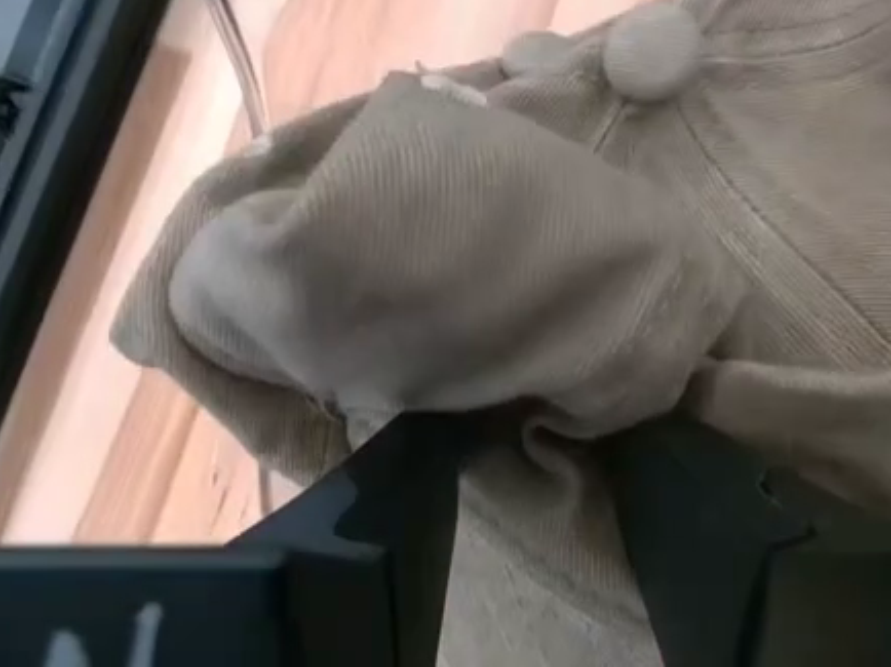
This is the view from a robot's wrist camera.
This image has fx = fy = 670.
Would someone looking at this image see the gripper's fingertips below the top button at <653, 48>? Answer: Yes.
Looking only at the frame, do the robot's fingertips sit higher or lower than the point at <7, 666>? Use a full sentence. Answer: In the frame, the robot's fingertips appear higher than the point at <7, 666>.
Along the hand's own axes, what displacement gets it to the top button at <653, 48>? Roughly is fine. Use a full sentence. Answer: For the jaws to reach the top button at <653, 48>, they need to travel 2 centimeters to the right, 6 centimeters up and 2 centimeters forward.
